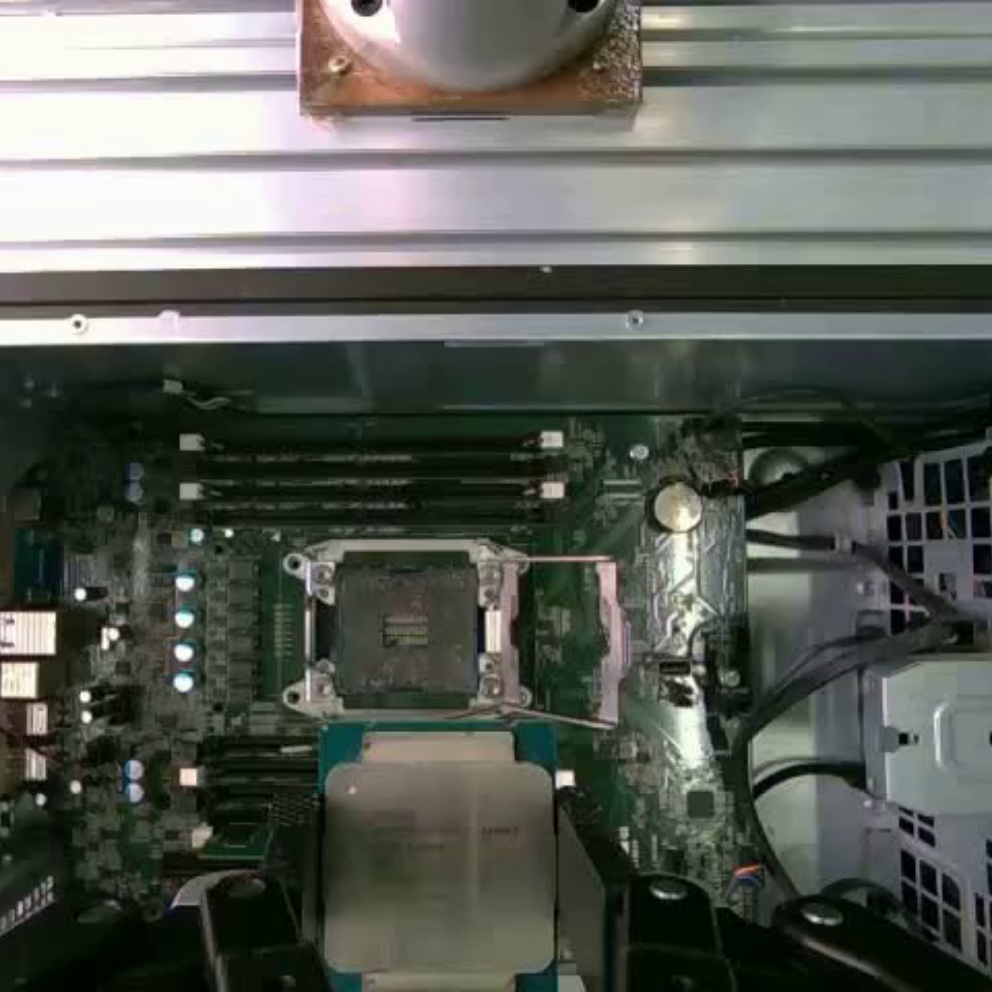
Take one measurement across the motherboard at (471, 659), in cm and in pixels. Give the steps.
Actual size ~ 28.5 cm
Edge pixels: (51, 661), (743, 659)
Apparent size = sqrt((743 - 51)**2 + (661 - 659)**2) = 692 px
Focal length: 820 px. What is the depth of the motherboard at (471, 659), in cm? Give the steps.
Depth = focal length * actual size / apparent size = 820 * 28.5 / 692 = 33.8 cm
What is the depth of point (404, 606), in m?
0.342
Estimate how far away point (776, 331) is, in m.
0.200
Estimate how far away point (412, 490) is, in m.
0.346
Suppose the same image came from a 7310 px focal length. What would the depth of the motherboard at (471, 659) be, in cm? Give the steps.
Depth = focal length * actual size / apparent size = 7310 * 28.5 / 692 = 301.1 cm
